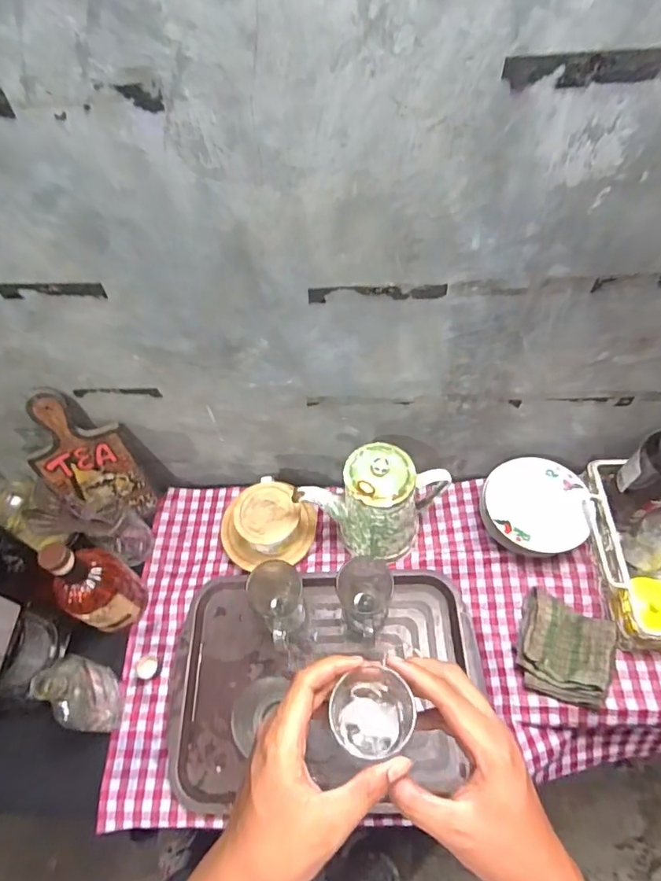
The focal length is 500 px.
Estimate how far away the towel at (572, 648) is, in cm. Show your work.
Edge pixels: (517, 635), (614, 663)
Real size ≈ 13.7 cm
Apparent size = √((614 - 517)² + (663 - 635)²) = 101 px
Depth = focal length · real size / apparent size = 500 · 13.7 / 101 = 67.8 cm
